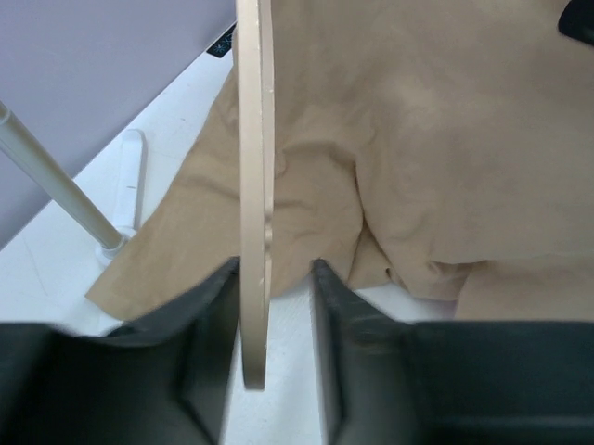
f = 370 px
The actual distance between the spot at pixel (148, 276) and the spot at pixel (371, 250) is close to 10.9 inches.
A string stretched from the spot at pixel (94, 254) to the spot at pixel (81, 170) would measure 5.9 inches.
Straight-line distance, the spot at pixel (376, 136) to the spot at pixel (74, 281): 15.9 inches.
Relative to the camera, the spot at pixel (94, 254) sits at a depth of 18.6 inches.
